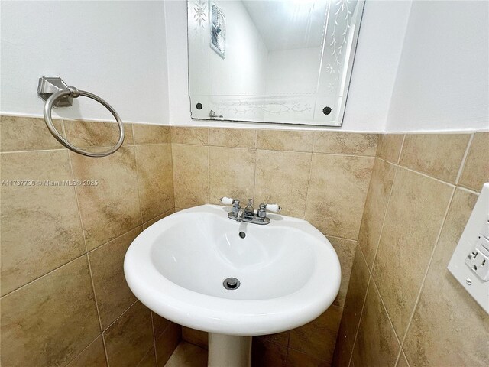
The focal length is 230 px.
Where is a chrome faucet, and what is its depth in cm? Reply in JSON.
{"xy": [249, 211], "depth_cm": 73.0}
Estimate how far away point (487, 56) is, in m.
0.331
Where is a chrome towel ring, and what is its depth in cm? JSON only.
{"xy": [66, 101], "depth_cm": 50.3}
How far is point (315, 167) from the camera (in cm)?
69.0
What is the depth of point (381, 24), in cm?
57.4
